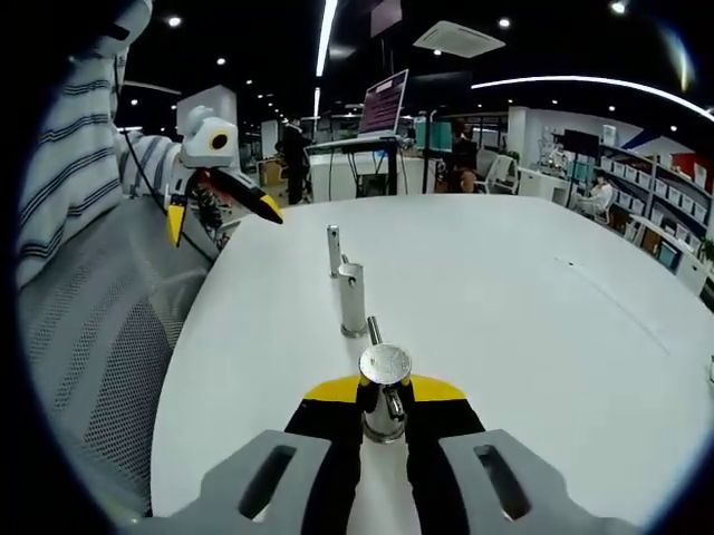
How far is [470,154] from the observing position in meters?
1.945

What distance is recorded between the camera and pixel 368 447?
11.7cm

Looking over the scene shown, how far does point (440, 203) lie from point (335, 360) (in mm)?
533

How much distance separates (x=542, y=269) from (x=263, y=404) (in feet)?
1.298

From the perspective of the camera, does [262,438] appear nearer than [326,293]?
Yes

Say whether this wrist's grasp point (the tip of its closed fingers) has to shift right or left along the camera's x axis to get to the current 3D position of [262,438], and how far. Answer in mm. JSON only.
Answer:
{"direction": "left", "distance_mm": 37}

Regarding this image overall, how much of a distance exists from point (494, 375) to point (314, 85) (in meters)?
5.838

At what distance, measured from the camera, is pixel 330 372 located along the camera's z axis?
17.0 cm

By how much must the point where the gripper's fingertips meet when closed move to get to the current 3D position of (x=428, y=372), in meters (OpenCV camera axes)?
(0.040, 0.016, 0.043)

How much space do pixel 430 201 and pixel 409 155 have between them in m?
1.755

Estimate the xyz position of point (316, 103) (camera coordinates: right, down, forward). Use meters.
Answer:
(-1.319, -3.960, 4.360)

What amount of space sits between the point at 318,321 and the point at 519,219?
1.842ft

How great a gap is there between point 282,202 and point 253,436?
410.0 centimetres

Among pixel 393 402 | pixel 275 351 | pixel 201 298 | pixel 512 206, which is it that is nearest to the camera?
pixel 393 402

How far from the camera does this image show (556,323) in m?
0.199

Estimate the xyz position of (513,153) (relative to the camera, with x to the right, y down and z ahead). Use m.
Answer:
(2.428, -2.058, 3.160)

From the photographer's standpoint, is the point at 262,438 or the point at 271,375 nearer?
the point at 262,438

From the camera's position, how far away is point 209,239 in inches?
13.82

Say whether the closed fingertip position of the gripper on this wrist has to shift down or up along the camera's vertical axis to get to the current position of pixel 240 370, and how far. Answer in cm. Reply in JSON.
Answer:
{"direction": "down", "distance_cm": 2.1}

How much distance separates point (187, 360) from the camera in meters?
0.163

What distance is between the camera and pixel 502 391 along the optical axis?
0.144 m

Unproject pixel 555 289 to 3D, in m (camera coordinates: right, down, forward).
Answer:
(0.251, 0.023, 0.254)

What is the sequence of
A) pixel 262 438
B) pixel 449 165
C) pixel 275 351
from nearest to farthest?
1. pixel 262 438
2. pixel 275 351
3. pixel 449 165

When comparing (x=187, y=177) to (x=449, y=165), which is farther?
(x=449, y=165)

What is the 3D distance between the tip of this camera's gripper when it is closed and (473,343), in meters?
0.108

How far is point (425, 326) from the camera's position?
0.701 ft

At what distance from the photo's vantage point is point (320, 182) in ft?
6.393
